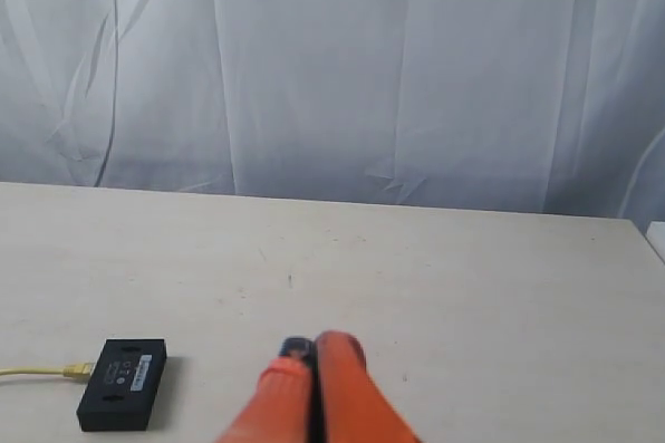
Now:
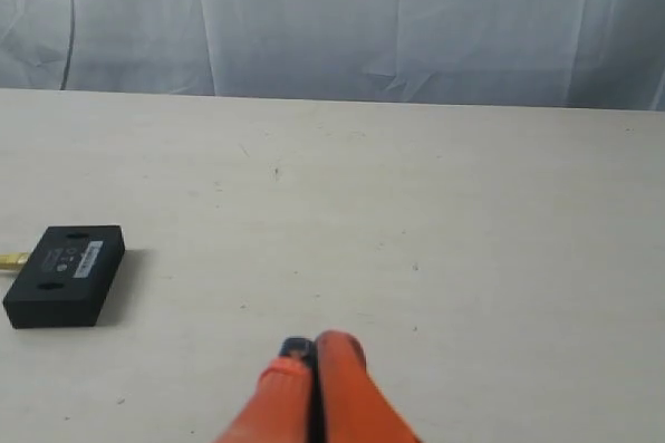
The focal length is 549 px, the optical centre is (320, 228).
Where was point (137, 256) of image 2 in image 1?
[177, 363]
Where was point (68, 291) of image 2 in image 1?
[127, 403]
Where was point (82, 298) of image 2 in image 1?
[138, 410]
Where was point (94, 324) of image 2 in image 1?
[145, 428]
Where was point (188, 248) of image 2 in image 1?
[218, 355]
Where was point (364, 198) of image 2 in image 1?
[364, 307]
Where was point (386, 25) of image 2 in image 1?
[385, 137]
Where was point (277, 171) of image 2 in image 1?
[290, 277]
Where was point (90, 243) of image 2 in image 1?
[142, 357]
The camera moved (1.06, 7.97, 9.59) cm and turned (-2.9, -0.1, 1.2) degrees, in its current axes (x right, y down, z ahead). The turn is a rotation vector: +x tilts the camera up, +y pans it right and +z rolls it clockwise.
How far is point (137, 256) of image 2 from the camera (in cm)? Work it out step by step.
In image 1: (177, 363)
Lens distortion: small
Corrected for the turn = (177, 363) rotated by (2.9, 0.1, -1.2) degrees = (182, 337)
Parallax in y = 337 - 256 = 81 px
Pixels from centre = 337 - 228 = 109 px
Depth = (focal length * move down - pixels from centre * move ahead) / parallax = (549 * 7.97 - 109 * 9.59) / 81 = (4375.53 - 1045.31) / 81 = 3330.22 / 81 = 41.1 cm
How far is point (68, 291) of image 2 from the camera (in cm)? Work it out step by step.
In image 1: (127, 403)
Lens distortion: small
Corrected for the turn = (127, 403) rotated by (2.9, 0.1, -1.2) degrees = (134, 377)
Parallax in y = 377 - 291 = 86 px
Pixels from centre = 377 - 228 = 149 px
Depth = (focal length * move down - pixels from centre * move ahead) / parallax = (549 * 7.97 - 149 * 9.59) / 86 = (4375.53 - 1428.91) / 86 = 2946.62 / 86 = 34.3 cm
